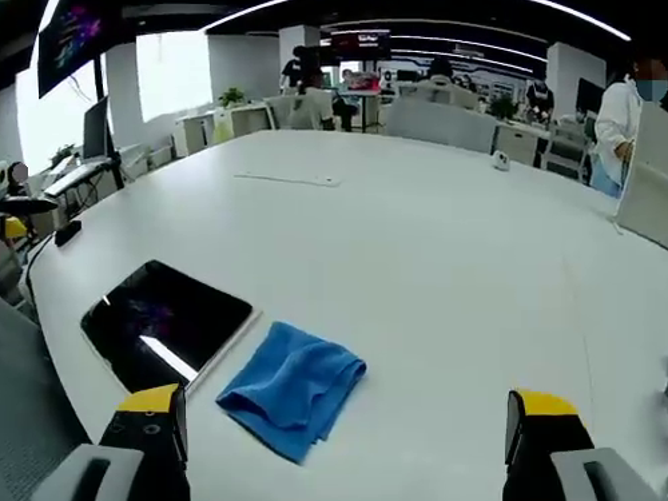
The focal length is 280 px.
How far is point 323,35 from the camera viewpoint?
494.3 cm

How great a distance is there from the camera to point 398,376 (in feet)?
0.731

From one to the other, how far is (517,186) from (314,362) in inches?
28.39

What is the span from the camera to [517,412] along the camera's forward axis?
0.076 m

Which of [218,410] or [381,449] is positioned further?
[218,410]

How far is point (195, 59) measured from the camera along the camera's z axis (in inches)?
144.97

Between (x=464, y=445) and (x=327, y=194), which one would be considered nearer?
(x=464, y=445)

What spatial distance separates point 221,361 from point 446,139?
1.095 m

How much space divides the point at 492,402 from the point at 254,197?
1.718 ft

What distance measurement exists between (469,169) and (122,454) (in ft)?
2.859

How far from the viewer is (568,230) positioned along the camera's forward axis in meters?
0.448

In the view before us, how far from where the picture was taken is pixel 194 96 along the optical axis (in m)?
3.966

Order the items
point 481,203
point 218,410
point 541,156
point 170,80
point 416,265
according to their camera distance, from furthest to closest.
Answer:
point 170,80
point 541,156
point 481,203
point 416,265
point 218,410

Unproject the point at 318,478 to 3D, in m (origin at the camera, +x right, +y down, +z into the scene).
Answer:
(-0.010, 0.161, 0.150)

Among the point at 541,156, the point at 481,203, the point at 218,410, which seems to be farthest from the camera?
the point at 541,156

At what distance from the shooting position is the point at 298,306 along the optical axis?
0.294m

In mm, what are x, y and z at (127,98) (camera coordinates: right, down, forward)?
(-3023, -2328, 2861)

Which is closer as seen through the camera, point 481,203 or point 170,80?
point 481,203

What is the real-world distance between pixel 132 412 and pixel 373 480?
165 millimetres

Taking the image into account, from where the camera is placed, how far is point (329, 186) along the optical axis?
0.580 m

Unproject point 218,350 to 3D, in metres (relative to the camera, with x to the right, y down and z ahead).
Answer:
(-0.110, 0.094, 0.238)

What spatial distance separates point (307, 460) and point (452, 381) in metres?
0.140

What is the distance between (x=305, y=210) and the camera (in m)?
0.487
